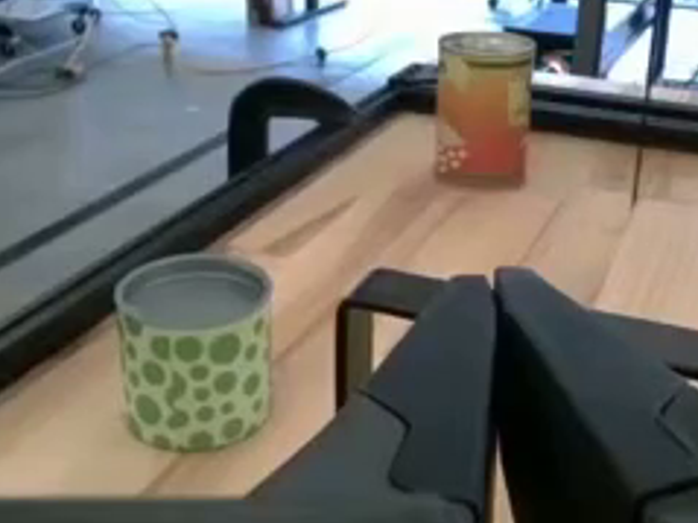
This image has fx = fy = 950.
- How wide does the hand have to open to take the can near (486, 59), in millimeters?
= 63
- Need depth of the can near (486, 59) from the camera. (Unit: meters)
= 0.642
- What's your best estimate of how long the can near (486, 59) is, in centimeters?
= 10.2
